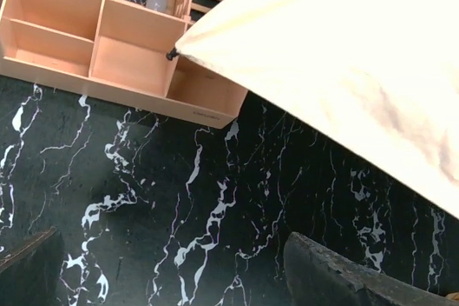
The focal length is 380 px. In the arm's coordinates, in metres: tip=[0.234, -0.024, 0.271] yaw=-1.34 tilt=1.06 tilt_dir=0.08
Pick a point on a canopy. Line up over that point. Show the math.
Canopy: at (403, 61)
Where the gripper would land: (107, 244)
Offset right in the picture: about 0.065 m
Offset up in the picture: about 0.055 m
Picture right, in the arm's axes = (cos(yaw), sin(yaw)) = (cos(-1.34), sin(-1.34)) = (0.229, -0.973)
Picture up, in the arm's axes = (-sin(yaw), cos(yaw)) = (0.973, 0.229)
Move = offset right * picture right + offset up * picture up = 0.065 * (0.229, -0.973) + 0.055 * (0.973, 0.229) = (0.068, -0.051) m
Goal = tip + move = (0.234, -0.024) + (0.068, -0.051) = (0.302, -0.075) m
Length of the move = sqrt(0.068^2 + (-0.051)^2) = 0.085 m
Lined up before the move (within 0.02 m)? 0.085 >= 0.02, so no
